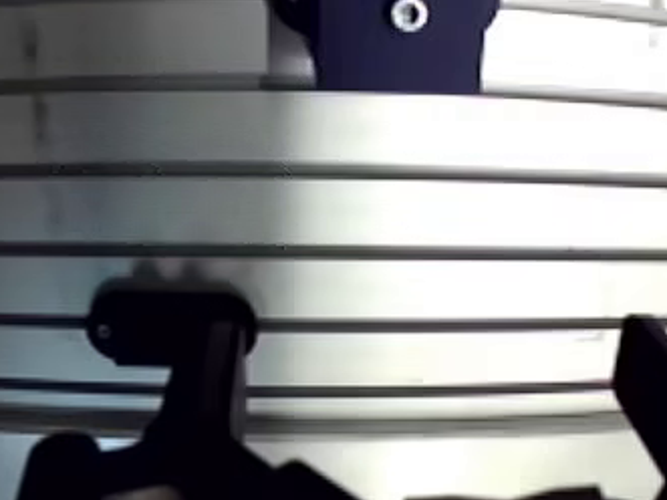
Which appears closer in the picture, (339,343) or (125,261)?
(125,261)

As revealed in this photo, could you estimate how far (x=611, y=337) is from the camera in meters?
0.491

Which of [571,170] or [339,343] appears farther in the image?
[339,343]

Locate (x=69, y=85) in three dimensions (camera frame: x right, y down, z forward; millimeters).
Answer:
(-144, -90, 400)

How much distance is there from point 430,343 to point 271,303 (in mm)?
104

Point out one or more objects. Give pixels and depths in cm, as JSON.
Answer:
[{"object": "black block", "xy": [402, 9], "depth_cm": 32.0}]

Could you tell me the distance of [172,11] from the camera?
1.259ft

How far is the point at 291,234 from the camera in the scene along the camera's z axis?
1.456ft

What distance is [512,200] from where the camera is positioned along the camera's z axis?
0.443 meters

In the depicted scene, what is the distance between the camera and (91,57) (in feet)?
1.280

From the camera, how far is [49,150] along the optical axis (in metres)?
0.411

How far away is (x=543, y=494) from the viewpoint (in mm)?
537

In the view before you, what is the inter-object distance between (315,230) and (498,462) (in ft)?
0.712

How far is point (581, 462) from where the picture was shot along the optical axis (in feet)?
1.725

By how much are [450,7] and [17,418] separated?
0.379 m

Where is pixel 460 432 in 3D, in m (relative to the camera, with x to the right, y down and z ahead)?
(0.086, 0.123, 0.509)

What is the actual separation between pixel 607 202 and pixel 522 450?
0.606 feet

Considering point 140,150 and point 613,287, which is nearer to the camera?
point 140,150
